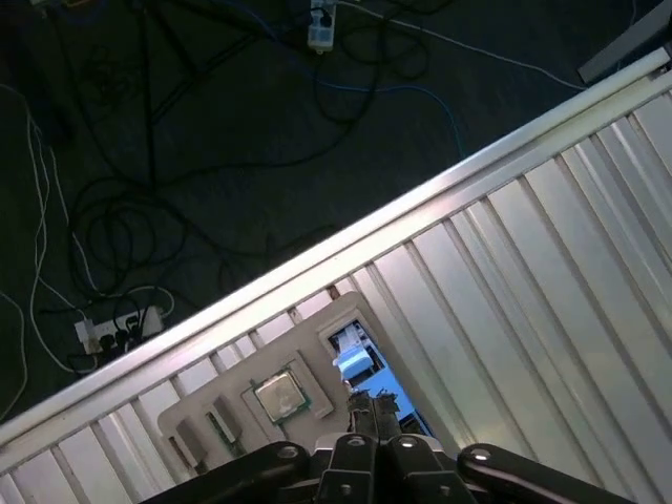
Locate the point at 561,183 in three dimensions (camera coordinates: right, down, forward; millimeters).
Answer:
(206, -68, 377)

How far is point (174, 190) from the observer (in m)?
1.190

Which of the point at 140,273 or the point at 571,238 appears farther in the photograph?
the point at 140,273

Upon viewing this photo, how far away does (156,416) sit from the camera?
1.179 ft

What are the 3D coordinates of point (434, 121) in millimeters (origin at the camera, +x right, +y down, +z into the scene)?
(291, -402, 1224)

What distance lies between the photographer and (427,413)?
1.183 feet

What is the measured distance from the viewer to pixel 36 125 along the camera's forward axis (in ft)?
3.928

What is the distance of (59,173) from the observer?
3.897ft

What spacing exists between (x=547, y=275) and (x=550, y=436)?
143mm

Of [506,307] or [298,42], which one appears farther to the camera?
[298,42]

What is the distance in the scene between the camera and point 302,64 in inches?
47.78

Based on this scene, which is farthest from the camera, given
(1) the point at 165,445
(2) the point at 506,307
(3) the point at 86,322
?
(3) the point at 86,322

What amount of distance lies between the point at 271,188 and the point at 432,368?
92.2 cm

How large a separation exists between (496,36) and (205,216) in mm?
1022

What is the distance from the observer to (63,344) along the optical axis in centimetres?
117.8

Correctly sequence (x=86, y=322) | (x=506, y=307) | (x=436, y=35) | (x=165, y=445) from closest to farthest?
(x=165, y=445), (x=506, y=307), (x=86, y=322), (x=436, y=35)

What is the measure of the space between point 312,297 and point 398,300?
3.01 inches

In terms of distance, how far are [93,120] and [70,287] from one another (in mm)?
487

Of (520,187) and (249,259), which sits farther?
(249,259)

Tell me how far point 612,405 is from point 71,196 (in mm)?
1336

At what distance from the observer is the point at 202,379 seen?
36.1 centimetres

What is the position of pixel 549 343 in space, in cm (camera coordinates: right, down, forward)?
(19.2, 7.8, 37.1)

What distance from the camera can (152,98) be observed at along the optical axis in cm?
119.3
